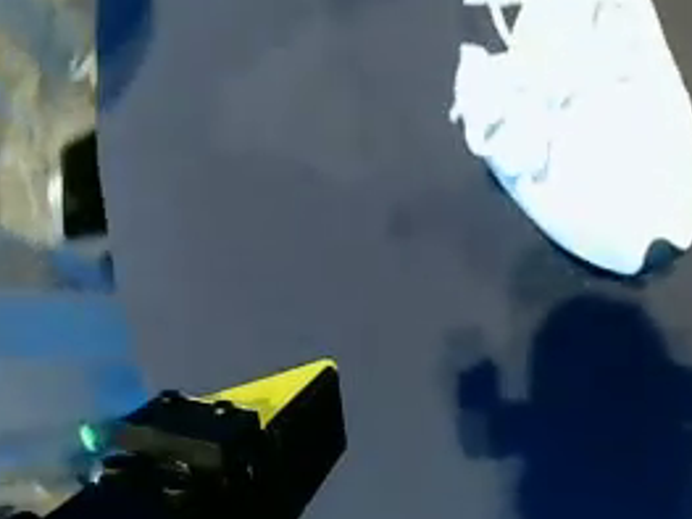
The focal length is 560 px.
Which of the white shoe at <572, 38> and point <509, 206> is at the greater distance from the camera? point <509, 206>
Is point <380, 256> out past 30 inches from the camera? no
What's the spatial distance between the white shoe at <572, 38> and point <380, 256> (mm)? 161 millimetres
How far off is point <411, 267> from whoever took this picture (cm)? 30.6 centimetres
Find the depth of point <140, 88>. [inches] 15.9 inches
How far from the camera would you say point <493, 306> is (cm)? 28.7 centimetres
